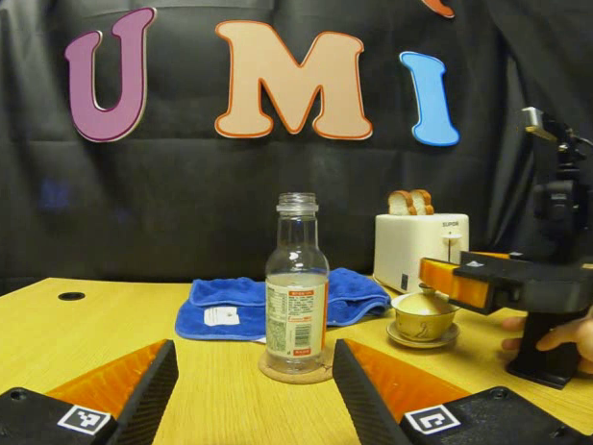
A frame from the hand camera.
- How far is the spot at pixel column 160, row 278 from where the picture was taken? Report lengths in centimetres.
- 59.1 centimetres
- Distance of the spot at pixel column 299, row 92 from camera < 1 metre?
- Yes
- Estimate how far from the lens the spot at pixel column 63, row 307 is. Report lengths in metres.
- 0.393 metres
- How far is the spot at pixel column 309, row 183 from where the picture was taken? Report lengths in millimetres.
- 624 millimetres
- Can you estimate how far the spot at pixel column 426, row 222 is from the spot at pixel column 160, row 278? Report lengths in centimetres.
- 52.4 centimetres
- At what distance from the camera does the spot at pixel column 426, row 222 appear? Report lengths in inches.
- 18.1 inches
